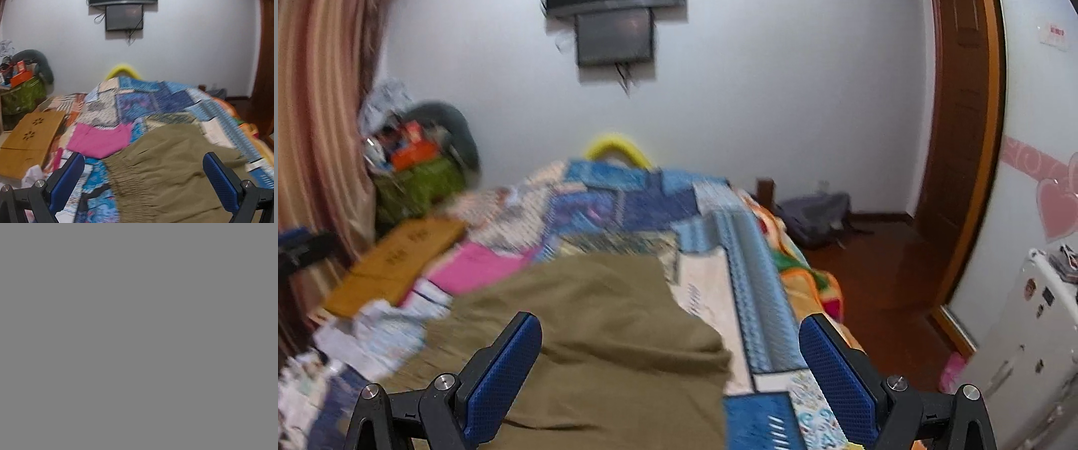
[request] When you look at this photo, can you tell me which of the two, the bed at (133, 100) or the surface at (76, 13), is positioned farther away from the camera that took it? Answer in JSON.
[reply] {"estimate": "surface at (76, 13)"}
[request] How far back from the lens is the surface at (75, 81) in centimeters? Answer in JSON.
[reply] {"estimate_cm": 156.2}
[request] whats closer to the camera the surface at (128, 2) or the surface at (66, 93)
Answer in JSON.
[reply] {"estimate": "surface at (128, 2)"}
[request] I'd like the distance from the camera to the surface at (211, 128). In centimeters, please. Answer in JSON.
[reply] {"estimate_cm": 52.8}
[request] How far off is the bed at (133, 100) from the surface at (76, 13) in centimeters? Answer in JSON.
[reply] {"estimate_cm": 128.3}
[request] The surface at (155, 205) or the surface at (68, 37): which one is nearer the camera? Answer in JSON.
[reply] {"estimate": "surface at (155, 205)"}
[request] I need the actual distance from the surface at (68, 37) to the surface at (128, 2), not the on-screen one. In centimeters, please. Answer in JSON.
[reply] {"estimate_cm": 75.8}
